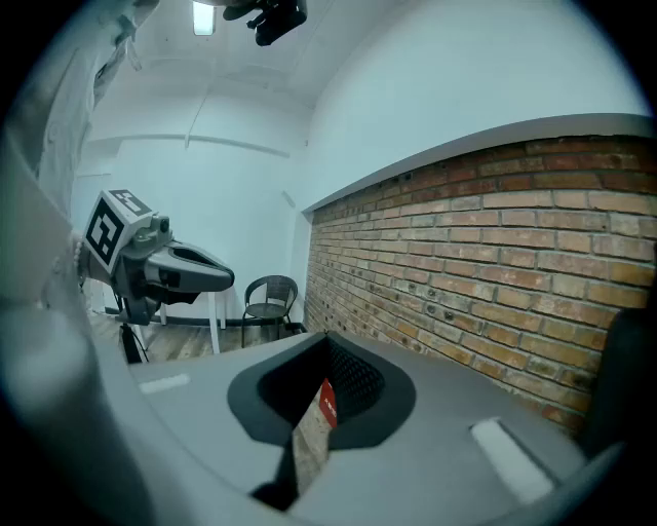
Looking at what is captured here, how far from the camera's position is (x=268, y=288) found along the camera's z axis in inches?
65.22

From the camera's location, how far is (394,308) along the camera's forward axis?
2.276 feet

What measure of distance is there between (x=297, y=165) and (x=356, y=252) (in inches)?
56.68

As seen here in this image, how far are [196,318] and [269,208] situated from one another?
1552 mm

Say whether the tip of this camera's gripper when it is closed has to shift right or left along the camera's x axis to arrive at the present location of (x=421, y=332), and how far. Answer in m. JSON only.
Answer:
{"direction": "right", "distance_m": 0.389}

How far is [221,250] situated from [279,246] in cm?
64.7

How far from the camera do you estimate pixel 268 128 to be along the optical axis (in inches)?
59.86

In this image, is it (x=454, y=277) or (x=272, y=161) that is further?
(x=272, y=161)

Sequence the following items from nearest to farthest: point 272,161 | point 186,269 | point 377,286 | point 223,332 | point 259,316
point 186,269
point 377,286
point 259,316
point 223,332
point 272,161

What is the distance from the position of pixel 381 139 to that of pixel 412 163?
8.80 inches

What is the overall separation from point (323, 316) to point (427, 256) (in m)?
1.036

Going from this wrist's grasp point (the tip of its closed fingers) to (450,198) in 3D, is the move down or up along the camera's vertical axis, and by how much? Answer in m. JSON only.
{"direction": "up", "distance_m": 0.280}

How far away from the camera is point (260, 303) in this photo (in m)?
1.565

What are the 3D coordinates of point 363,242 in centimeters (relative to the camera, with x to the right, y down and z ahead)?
(21.3, -9.3, 94.0)

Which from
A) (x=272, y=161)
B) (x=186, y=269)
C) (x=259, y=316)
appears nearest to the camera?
(x=186, y=269)

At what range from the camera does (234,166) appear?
4.698 ft

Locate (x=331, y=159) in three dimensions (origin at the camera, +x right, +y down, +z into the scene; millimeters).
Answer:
(13, -775, 1103)

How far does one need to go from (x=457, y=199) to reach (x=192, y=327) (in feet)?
8.058

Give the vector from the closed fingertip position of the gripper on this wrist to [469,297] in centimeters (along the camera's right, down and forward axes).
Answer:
(48.1, 8.1, 30.4)

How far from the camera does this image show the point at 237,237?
153.0cm

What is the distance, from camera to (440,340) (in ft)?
1.553

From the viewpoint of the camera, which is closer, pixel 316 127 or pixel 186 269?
pixel 186 269

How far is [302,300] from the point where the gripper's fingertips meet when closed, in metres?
1.803

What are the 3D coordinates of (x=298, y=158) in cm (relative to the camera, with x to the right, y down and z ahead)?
(-39.0, -124.1, 172.7)

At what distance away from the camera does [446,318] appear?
18.64 inches

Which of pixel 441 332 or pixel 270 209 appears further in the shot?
pixel 270 209

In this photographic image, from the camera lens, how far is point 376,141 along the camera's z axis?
25.81 inches
